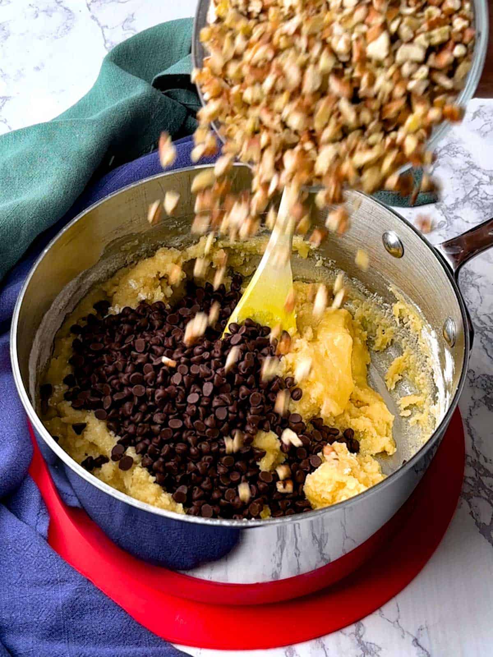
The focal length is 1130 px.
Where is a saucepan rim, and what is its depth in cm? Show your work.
Position in the image: (223, 521)
Edge pixels: (13, 373), (457, 403)
Size in pixels = √((457 − 13)² + (403 − 373)²) = 445 px
True size ≈ 20.3 cm
Depth = focal length × true size / size in pixels = 1130 × 20.3 / 445 = 51.5 cm
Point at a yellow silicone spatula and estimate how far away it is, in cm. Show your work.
Position in the image: (271, 279)
Edge pixels: (261, 323), (287, 190)
Size in pixels = √((287 − 261)² + (323 − 190)²) = 136 px
True size ≈ 7.4 cm
Depth = focal length × true size / size in pixels = 1130 × 7.4 / 136 = 61.5 cm
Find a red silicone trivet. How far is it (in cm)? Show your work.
Position in the image: (273, 615)
Edge pixels: (96, 585), (434, 549)
Size in pixels = √((434 − 96)² + (585 − 549)²) = 340 px
True size ≈ 17.2 cm
Depth = focal length × true size / size in pixels = 1130 × 17.2 / 340 = 57.2 cm
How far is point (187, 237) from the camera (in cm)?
67.2
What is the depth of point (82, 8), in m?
0.82
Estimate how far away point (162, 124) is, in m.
0.70
